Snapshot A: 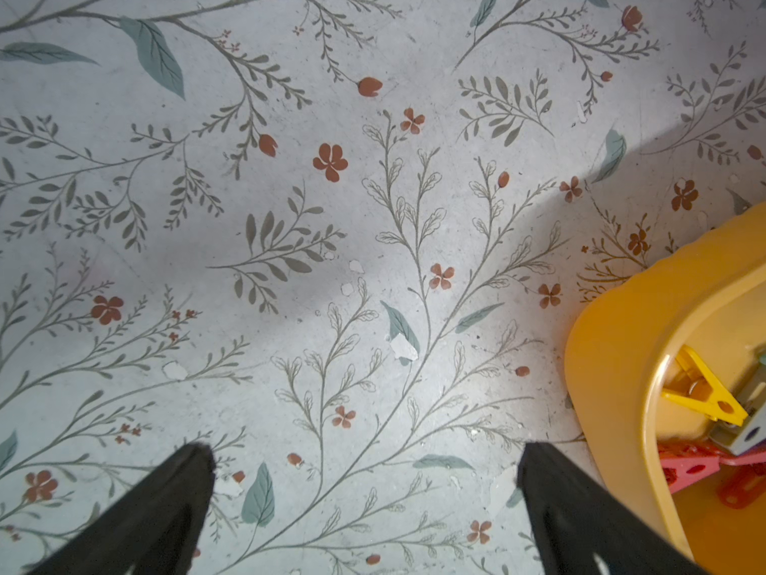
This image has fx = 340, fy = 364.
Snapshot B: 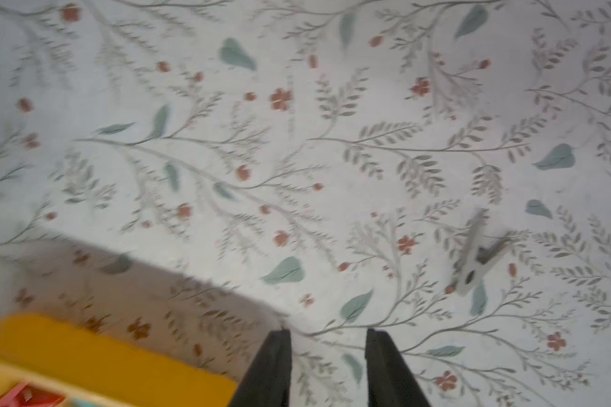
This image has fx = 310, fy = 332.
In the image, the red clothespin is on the left.
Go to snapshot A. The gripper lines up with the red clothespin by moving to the right.
